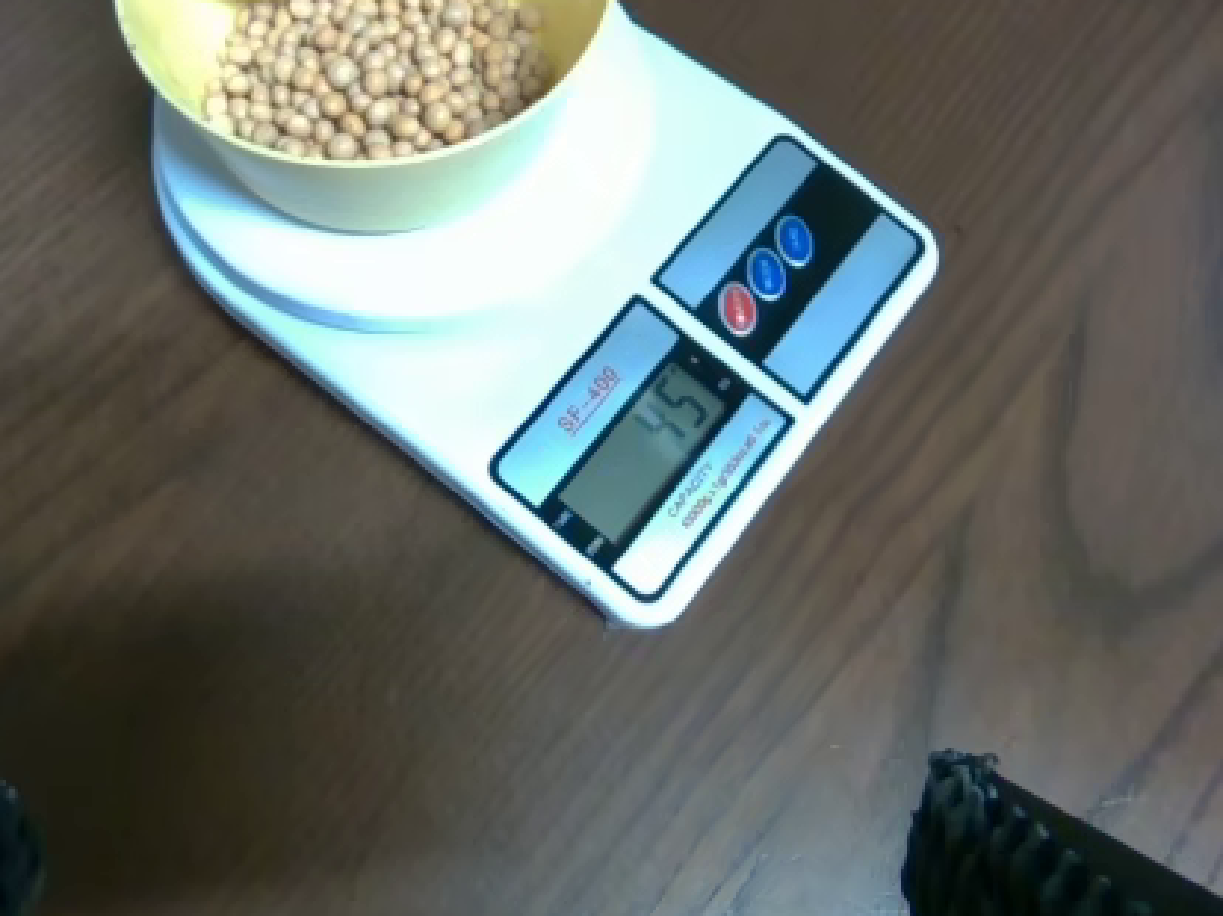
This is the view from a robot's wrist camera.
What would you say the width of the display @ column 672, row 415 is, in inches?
~0.8 in.
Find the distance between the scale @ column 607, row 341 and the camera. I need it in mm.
~260 mm.
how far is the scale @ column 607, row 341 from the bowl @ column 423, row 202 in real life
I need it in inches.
~2.5 in.
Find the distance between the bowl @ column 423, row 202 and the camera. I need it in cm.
~23.0 cm.
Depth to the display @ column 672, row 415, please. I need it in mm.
~256 mm.
